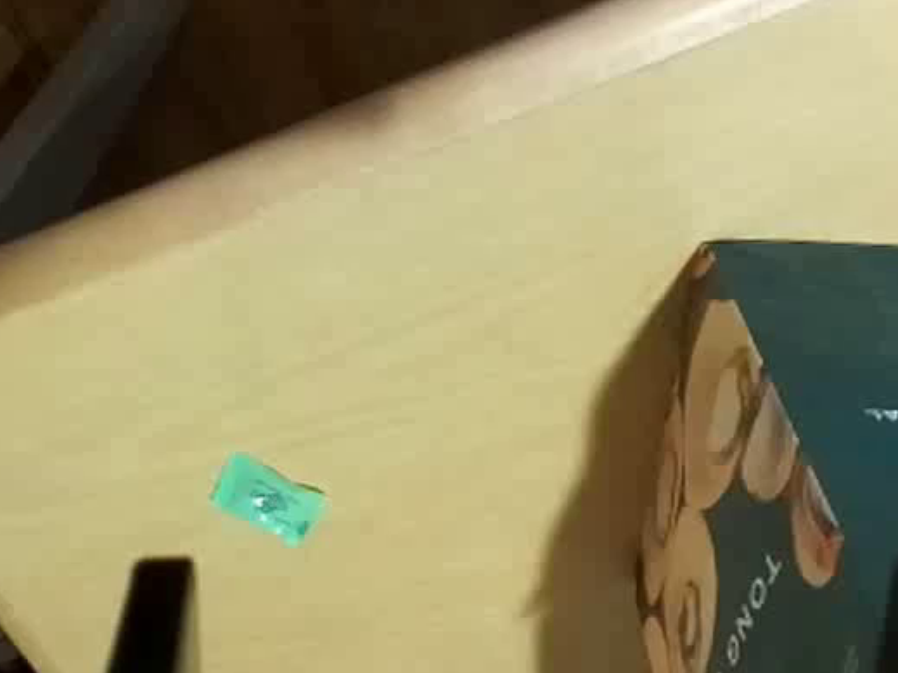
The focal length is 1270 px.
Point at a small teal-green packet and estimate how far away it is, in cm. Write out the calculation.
Position in the image: (255, 493)
Endpoints: (220, 475), (316, 523)
Size in the image = √((316 − 220)² + (523 − 475)²) = 107 px
Real size ≈ 5.8 cm
Depth = focal length × real size ÷ size in the image = 1270 × 5.8 ÷ 107 = 68.8 cm
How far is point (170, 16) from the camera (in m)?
1.258
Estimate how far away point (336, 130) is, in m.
0.572
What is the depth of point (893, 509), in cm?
41.4
